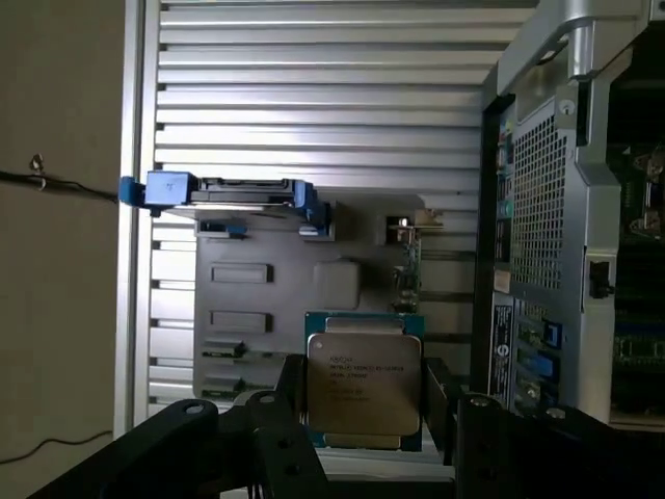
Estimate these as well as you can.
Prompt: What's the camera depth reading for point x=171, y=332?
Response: ~41cm

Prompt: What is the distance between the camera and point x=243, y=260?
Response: ~39cm

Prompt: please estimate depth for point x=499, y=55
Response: ~38cm

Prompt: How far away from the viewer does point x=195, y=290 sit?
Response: ~40cm

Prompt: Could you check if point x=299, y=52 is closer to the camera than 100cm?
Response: yes

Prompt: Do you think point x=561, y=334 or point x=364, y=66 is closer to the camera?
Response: point x=561, y=334

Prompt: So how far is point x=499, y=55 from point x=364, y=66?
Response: ~12cm

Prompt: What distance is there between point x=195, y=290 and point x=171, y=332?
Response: ~5cm

